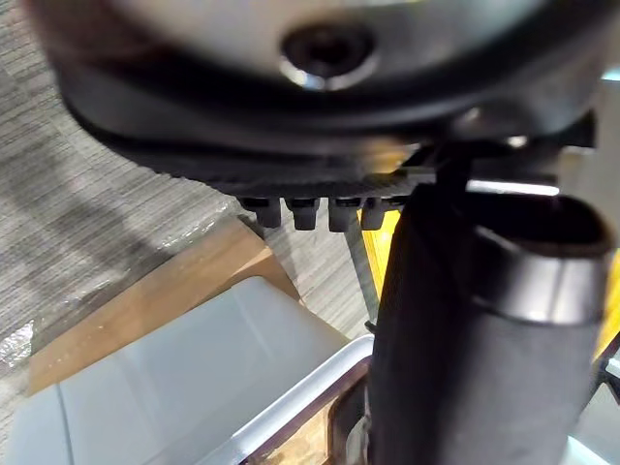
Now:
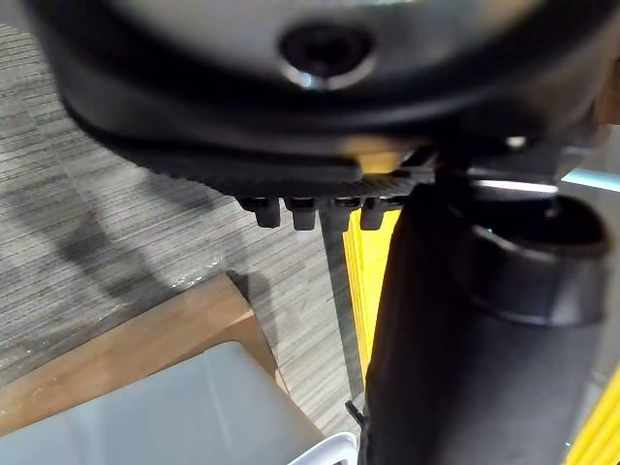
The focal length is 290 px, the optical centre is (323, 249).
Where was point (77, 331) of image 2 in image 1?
[110, 284]
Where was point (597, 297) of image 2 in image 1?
on the gripper
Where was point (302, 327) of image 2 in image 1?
[317, 261]
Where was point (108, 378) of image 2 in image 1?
[149, 319]
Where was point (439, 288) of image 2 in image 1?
on the gripper
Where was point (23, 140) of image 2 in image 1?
[8, 100]
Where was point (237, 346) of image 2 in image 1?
[261, 279]
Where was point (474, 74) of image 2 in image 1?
on the gripper
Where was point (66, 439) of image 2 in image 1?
[125, 371]
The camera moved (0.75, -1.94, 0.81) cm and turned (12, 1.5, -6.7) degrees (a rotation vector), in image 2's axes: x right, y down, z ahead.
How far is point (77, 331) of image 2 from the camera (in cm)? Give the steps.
In image 1: (110, 284)
Lens distortion: small
Corrected for the turn = (110, 284) rotated by (-12, -1.5, 6.7) degrees = (83, 322)
Disparity in y = 322 − 331 = -9 px, too small to triangulate
Estimated depth ≈ 65.9 cm
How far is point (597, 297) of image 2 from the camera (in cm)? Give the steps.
In image 1: it moves with the camera, so can't triangulate
Estimated depth ≈ 4.1 cm
